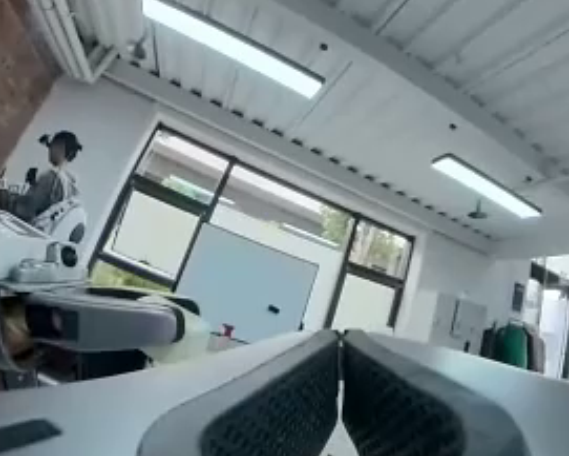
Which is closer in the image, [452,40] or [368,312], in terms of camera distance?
[452,40]

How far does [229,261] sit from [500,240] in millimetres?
3742

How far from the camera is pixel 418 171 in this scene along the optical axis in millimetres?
3043

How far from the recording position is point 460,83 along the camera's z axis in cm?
170.6

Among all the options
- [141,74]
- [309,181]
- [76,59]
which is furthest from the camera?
[309,181]

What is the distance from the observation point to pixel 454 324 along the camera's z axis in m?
3.35

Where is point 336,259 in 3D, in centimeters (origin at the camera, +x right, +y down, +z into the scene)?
(63.0, 39.2, 385.9)

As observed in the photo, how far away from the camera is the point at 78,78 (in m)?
2.75

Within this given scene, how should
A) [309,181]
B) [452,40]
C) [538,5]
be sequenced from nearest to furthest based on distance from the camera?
[538,5] < [452,40] < [309,181]

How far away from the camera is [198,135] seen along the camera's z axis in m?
3.38

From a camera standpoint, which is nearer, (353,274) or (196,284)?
(196,284)

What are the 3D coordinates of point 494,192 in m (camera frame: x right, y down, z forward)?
(1.619, -0.239, 2.124)

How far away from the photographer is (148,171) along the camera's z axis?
3354 mm

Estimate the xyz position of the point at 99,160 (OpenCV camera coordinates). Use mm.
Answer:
(-1859, -613, 2994)

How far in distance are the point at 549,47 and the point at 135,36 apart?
320.3cm

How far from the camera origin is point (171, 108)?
3233mm

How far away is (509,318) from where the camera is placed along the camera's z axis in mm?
4222

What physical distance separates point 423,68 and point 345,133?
122.1 cm

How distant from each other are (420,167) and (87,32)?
3665mm

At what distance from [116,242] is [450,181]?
11.710 feet

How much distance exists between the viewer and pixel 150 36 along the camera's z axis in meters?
2.42

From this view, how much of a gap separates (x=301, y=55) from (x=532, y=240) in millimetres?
3715

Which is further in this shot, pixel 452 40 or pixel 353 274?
pixel 353 274
